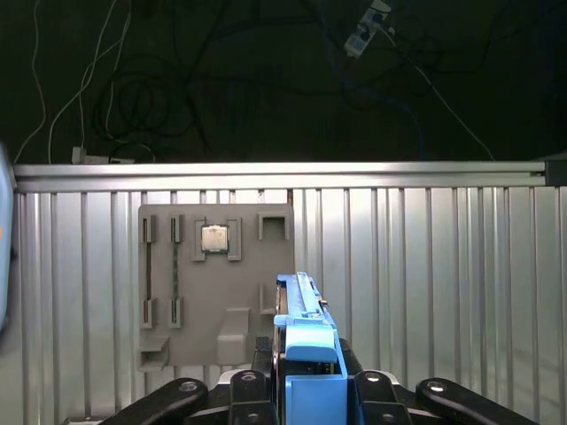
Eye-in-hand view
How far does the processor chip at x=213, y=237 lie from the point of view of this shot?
About 0.459 meters.
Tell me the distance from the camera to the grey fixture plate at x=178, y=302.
Close to 0.450 meters.
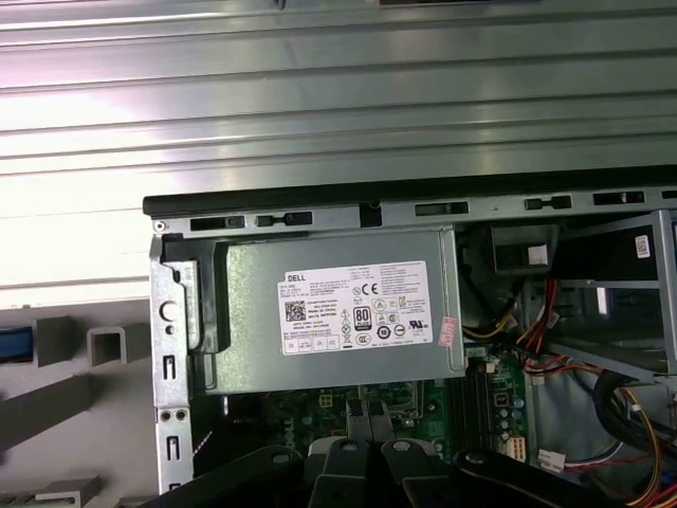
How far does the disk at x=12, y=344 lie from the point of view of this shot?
About 0.308 meters.
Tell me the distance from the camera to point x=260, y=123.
Close to 0.380 meters.
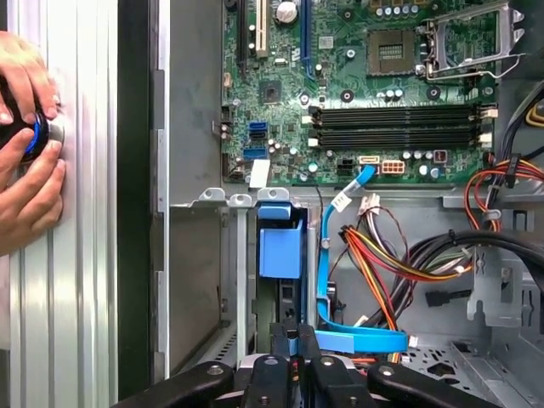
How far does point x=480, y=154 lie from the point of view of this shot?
About 0.291 meters.
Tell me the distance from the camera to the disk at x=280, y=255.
Close to 0.181 meters.
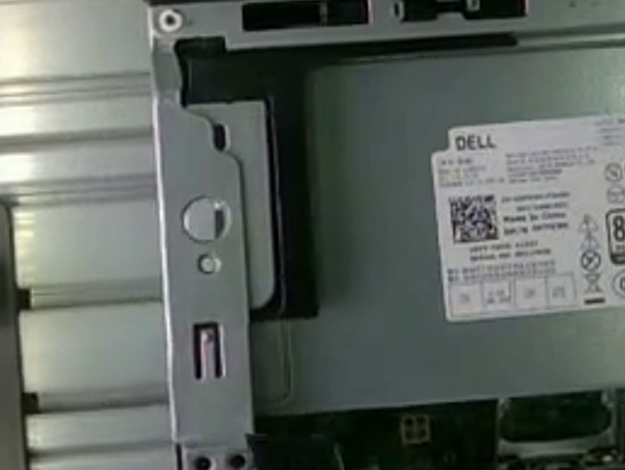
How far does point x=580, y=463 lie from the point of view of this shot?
About 0.367 meters.
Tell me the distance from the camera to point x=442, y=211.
Close to 0.216 meters.
